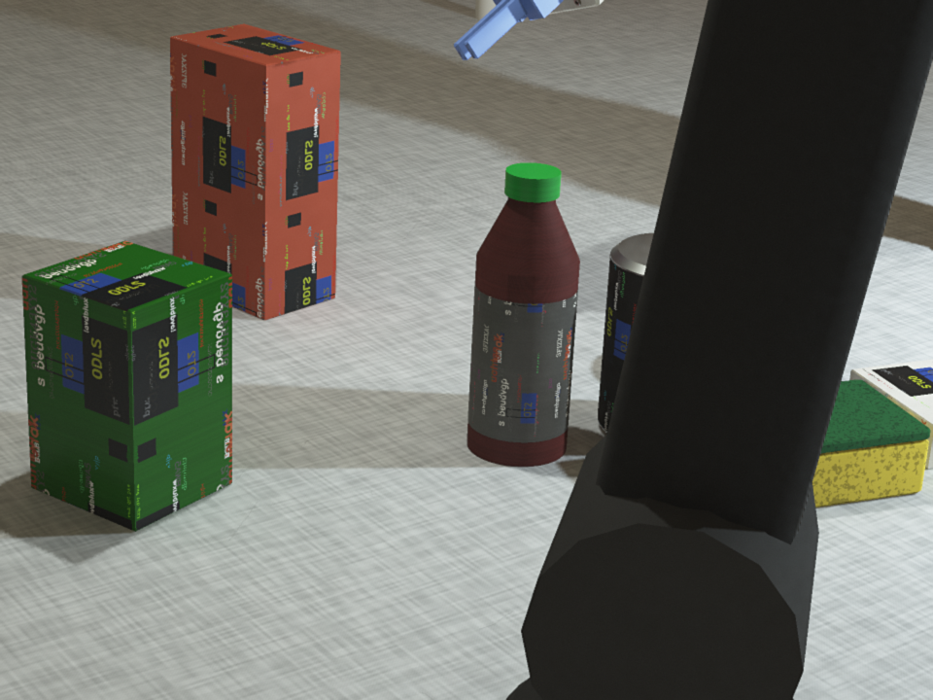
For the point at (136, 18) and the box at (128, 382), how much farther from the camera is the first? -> ~1.094 metres
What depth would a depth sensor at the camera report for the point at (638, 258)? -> ~1.063 metres
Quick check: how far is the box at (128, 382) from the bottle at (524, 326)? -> ~0.219 metres
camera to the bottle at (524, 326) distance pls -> ~1.030 metres
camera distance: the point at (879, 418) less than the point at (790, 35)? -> No
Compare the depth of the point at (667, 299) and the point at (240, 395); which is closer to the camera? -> The point at (667, 299)
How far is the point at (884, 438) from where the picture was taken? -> ~1.029 metres
